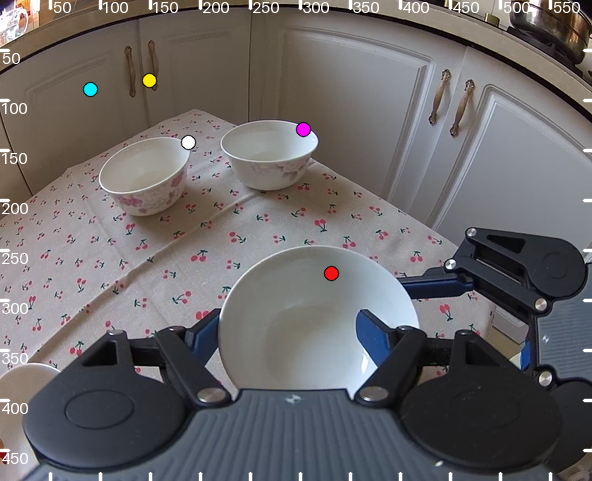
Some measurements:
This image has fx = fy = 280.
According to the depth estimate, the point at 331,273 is 16.6 cm from the camera.
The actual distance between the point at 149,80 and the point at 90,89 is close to 16.3 cm.
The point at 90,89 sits 42.6 cm from the camera.
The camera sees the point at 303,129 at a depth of 31.7 cm.
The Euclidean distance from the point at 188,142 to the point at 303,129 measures 19.1 cm.
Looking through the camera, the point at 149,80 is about 53.8 cm away.
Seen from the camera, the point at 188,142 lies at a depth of 38.7 cm.
